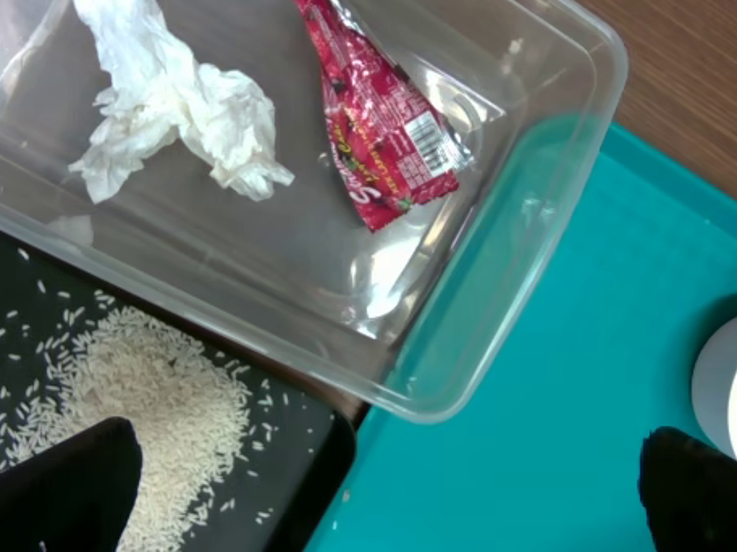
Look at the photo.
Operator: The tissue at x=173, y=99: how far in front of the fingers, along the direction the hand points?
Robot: The tissue at x=173, y=99 is 18.0 centimeters ahead.
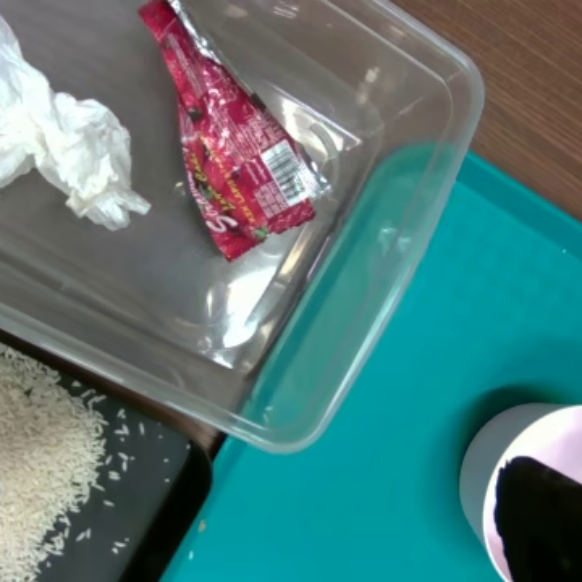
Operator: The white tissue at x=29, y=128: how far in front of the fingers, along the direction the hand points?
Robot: The white tissue at x=29, y=128 is 18.0 centimeters ahead.
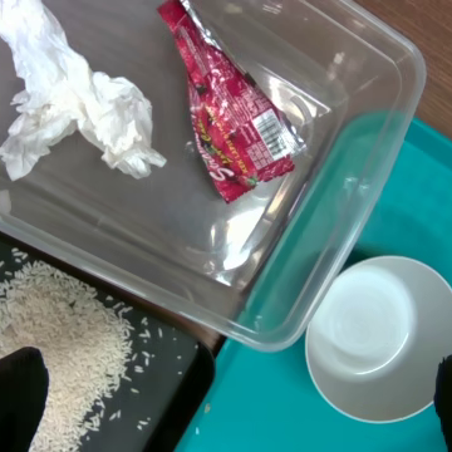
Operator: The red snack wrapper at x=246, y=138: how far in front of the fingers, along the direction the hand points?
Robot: The red snack wrapper at x=246, y=138 is 21.0 centimeters ahead.
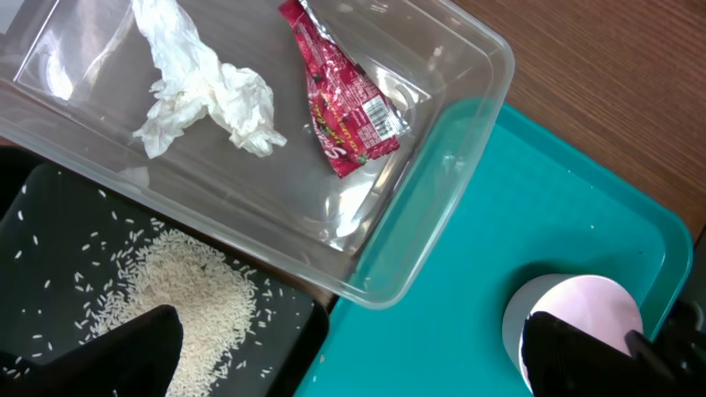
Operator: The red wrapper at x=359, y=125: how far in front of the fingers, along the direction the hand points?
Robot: The red wrapper at x=359, y=125 is 21.1 centimeters ahead.
